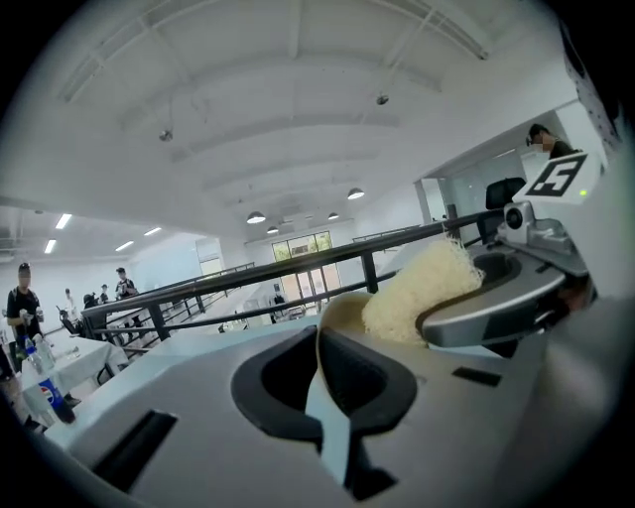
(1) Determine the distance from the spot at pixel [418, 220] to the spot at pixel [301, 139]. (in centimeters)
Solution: My estimate is 408.5 centimeters.
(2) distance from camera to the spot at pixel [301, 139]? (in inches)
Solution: That's 127.5 inches.
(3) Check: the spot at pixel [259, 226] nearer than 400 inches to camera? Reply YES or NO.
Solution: YES
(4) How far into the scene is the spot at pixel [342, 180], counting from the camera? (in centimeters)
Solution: Around 556.7 centimeters.
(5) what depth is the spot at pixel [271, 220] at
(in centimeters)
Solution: 705.2 centimeters, roughly.
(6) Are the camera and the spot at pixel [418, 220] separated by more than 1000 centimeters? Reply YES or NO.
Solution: NO
